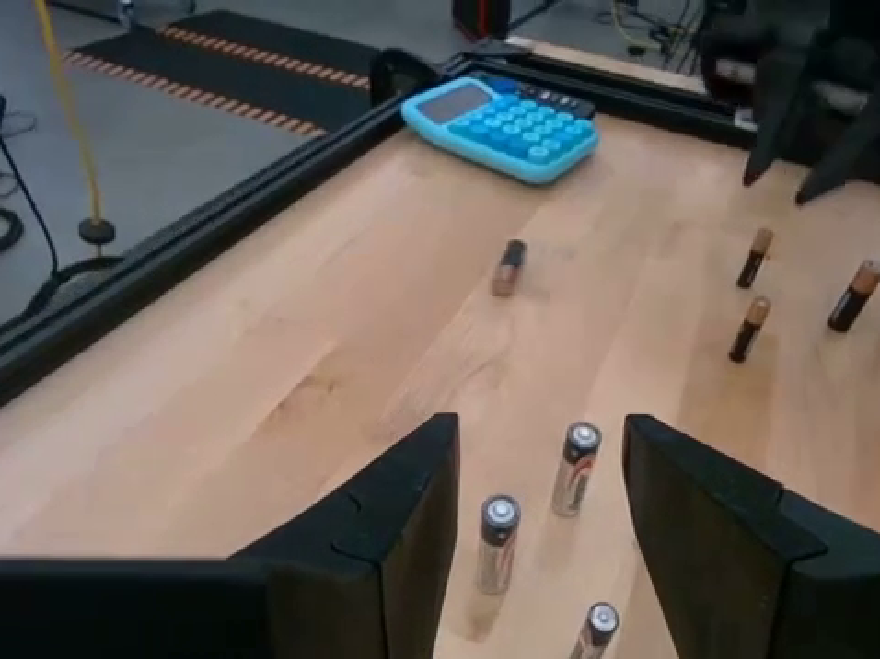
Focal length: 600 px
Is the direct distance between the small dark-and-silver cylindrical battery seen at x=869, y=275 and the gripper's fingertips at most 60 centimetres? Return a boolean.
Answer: true
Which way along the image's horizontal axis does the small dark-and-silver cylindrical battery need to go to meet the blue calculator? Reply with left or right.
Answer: left
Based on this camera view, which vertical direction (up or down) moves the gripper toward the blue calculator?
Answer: up
